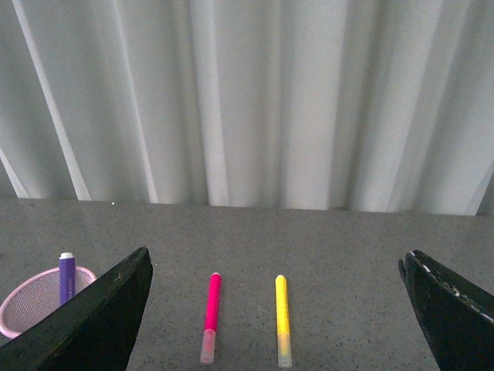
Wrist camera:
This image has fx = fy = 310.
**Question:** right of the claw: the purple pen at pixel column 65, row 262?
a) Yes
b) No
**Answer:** b

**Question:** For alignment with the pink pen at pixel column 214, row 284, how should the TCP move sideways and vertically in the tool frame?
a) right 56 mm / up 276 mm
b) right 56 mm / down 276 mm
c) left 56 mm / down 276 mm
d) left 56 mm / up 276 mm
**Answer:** c

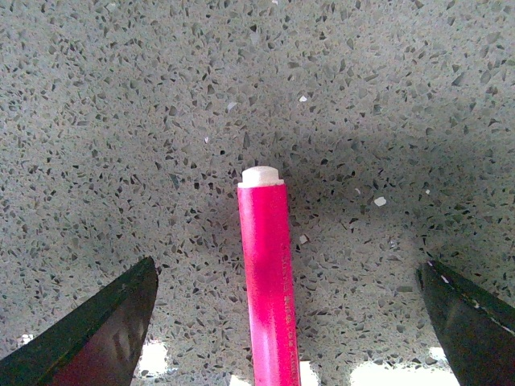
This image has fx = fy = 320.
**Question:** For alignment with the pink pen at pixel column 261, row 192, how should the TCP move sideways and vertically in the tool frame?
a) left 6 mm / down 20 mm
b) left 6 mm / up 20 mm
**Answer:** b

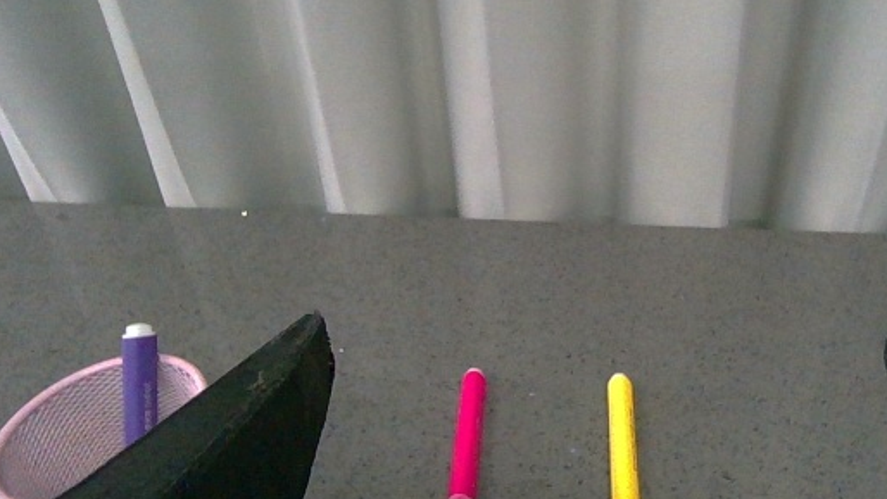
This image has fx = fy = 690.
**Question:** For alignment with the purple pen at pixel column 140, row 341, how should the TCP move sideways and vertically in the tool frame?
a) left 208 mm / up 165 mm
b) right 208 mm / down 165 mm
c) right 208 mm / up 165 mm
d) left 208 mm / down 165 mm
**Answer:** d

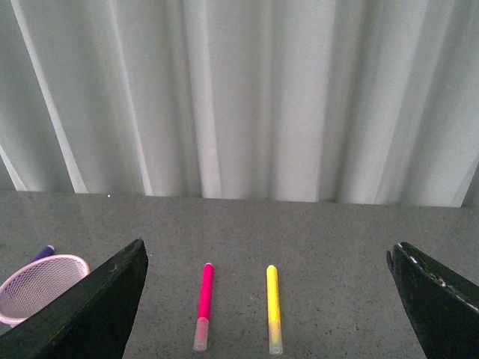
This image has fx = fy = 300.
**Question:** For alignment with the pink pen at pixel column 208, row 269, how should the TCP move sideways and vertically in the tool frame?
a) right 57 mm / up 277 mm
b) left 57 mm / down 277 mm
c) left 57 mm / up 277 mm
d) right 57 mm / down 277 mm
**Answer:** b

